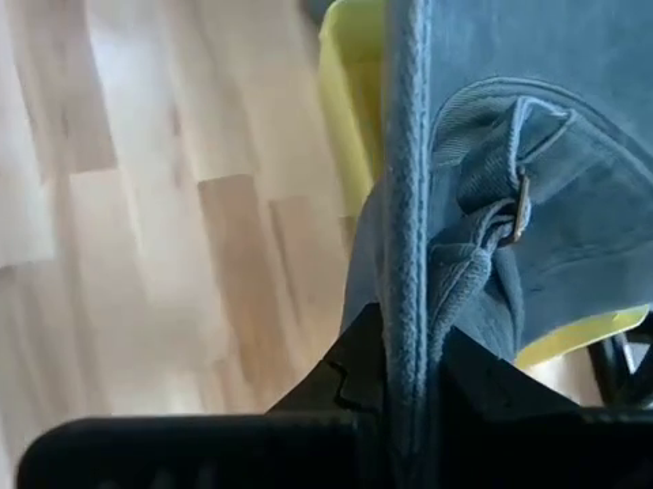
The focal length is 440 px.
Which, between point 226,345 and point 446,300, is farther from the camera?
point 226,345

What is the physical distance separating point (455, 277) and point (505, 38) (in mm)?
97

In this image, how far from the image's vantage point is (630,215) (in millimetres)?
150

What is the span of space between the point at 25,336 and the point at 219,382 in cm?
11.7

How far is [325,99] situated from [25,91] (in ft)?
0.644

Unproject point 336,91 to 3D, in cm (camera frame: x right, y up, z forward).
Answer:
(0.8, 11.2, 32.5)

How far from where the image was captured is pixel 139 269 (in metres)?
0.295

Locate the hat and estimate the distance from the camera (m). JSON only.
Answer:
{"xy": [555, 178], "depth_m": 0.142}

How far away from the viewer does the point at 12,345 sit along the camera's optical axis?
0.273m

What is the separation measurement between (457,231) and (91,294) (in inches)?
10.07

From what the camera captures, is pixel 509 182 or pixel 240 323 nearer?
pixel 509 182

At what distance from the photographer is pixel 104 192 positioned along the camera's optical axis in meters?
0.296

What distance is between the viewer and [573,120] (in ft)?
0.448

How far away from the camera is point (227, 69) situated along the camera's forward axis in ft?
1.072

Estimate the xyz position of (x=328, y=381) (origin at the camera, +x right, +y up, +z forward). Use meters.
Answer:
(0.000, -0.021, 0.067)

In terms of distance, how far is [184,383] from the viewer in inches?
11.49

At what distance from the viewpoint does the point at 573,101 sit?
0.142 m

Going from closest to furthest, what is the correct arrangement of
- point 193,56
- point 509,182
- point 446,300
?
point 446,300 → point 509,182 → point 193,56
